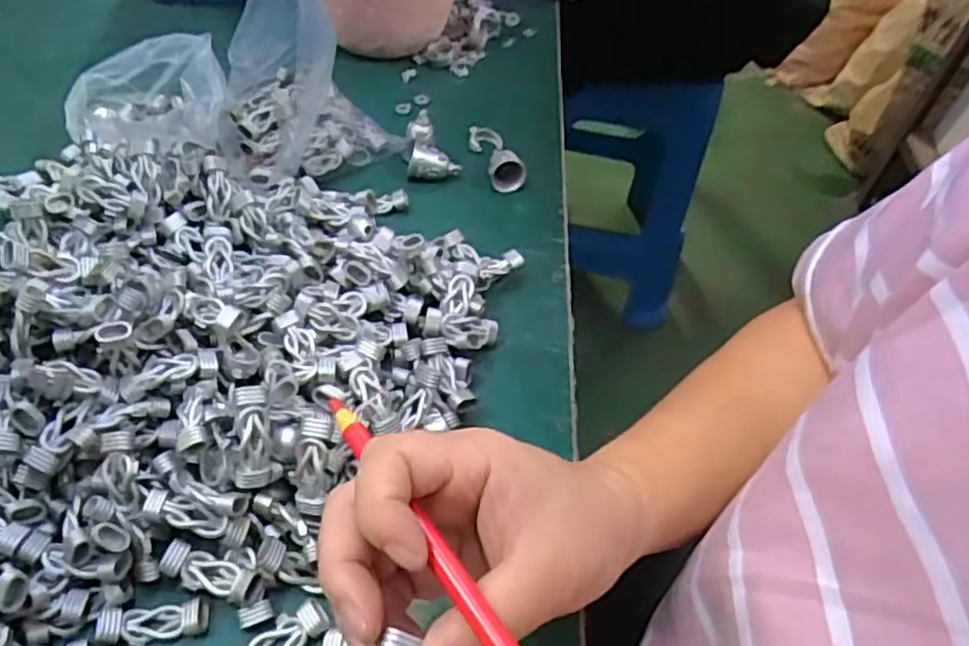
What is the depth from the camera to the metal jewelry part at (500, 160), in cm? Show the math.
Opposite edges: (474, 125), (514, 192)
Real size across the view ~ 6.0 cm
Size in pixels = sqrt((514 - 474)**2 + (192 - 125)**2) = 78 px
Focal length ~ 710 px
Depth = focal length * real size / size in pixels = 710 * 6.0 / 78 = 54.6 cm
